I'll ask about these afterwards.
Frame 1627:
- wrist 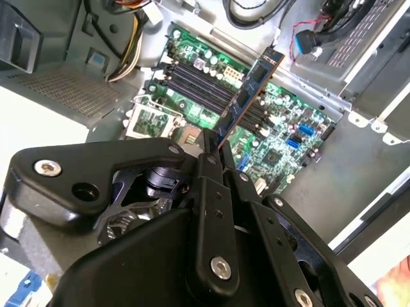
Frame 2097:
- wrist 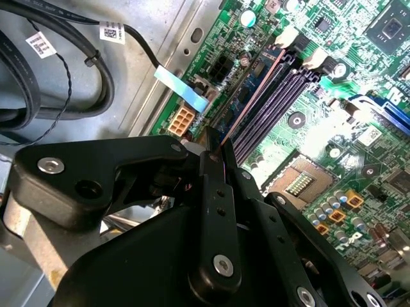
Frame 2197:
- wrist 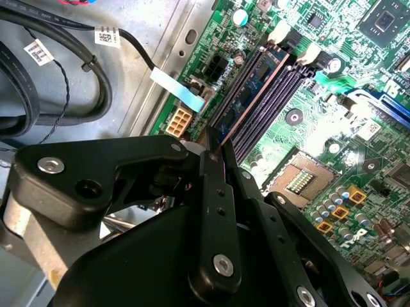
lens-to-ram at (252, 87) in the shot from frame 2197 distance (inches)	6.1
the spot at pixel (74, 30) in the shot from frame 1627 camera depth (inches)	12.0
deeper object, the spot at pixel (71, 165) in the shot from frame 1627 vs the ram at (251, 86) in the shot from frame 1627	ram at (251, 86) in the shot from frame 1627
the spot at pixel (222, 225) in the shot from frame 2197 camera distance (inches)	3.0
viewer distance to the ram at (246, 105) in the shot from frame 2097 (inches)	6.1
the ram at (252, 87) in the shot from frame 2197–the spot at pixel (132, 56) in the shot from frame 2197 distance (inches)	3.2
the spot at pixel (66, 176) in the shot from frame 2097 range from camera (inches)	2.7
